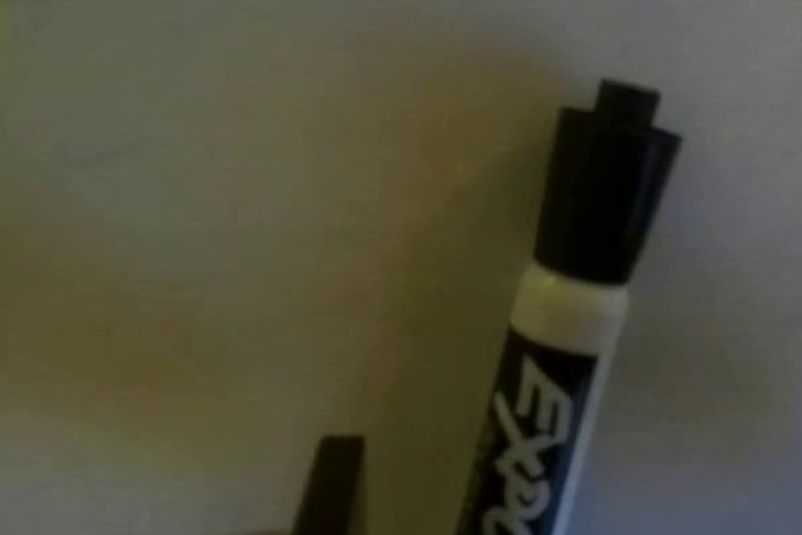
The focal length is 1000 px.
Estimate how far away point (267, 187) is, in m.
0.157
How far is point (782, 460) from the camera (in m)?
0.174
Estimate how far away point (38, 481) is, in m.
0.172
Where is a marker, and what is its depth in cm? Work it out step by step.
Position in the image: (610, 165)
Edge pixels: (503, 353), (601, 382)
Span in the image = √((601 − 503)² + (382 − 353)²) = 102 px
True span ≈ 1.6 cm
Depth = focal length × true span / span in the image = 1000 × 1.6 / 102 = 15.7 cm
